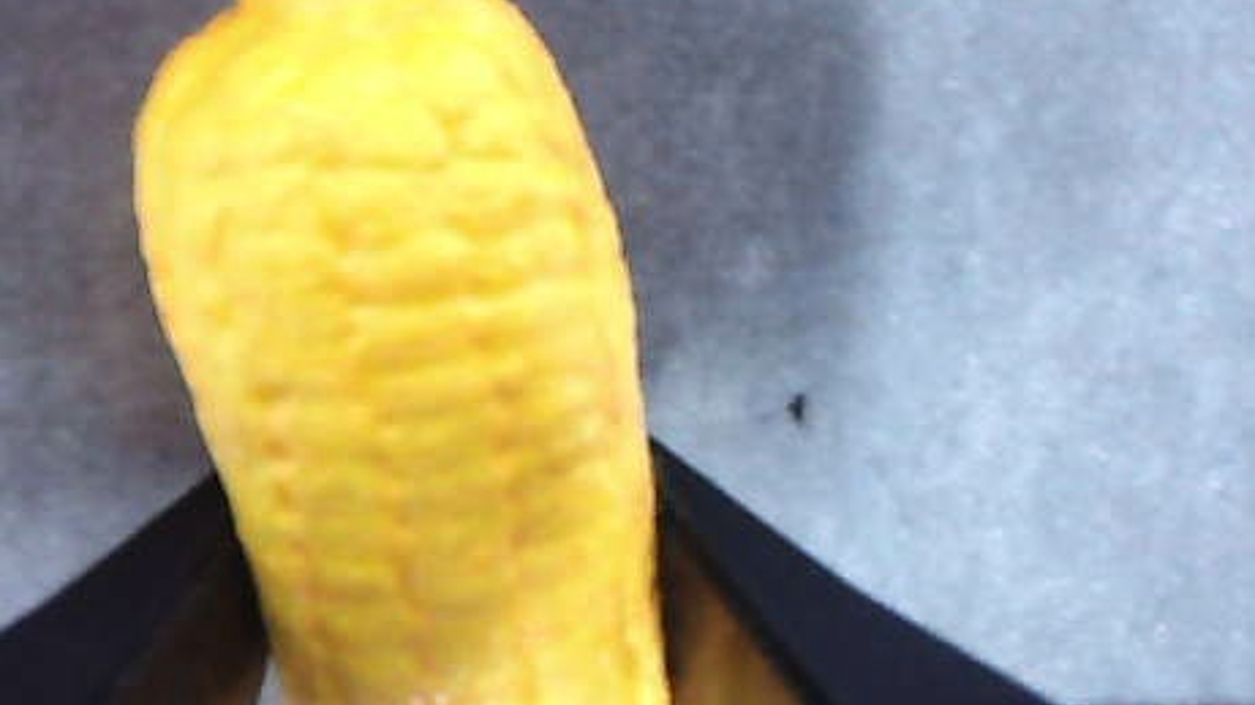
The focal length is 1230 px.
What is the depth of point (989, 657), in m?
0.086
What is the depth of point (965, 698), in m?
0.089
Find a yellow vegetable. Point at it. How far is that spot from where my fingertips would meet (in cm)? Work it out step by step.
Where the fingertips would meet: pixel (454, 480), depth ≈ 13.3 cm
Yellow vegetable: pixel (406, 366), depth ≈ 9.9 cm
Ahead = object depth − fingertip depth = 9.9 − 13.3 = -3.4 cm
Right of the fingertips ≈ -0.4 cm
Down from the fingertips ≈ -1.6 cm
Total distance = √(ahead² + right² + down²) = √((-3.4)² + (-0.4)² + (-1.6)²) = 3.8 cm
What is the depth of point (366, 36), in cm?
9.9
